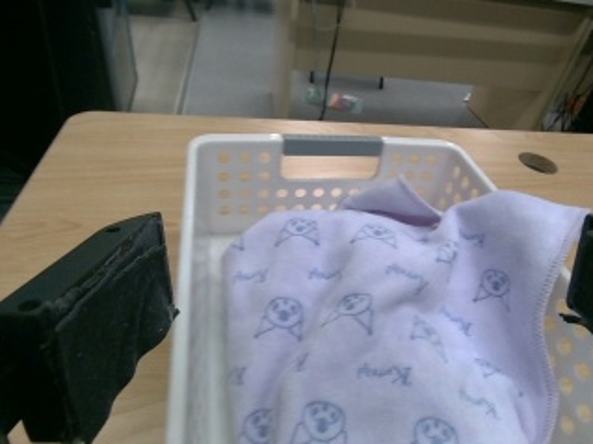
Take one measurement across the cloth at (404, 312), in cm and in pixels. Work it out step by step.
Actual span ≈ 18.3 cm
Opposite edges: (227, 312), (543, 312)
Apparent span = 543 − 227 = 316 px
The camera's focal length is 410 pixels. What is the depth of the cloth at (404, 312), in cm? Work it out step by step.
Depth = focal length × actual span / apparent span = 410 × 18.3 / 316 = 23.7 cm
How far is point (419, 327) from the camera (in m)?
0.216
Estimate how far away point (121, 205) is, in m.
0.340
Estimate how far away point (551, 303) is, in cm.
23.5
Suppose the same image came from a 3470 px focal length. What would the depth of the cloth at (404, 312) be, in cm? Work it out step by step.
Depth = focal length × actual span / apparent span = 3470 × 18.3 / 316 = 201.0 cm
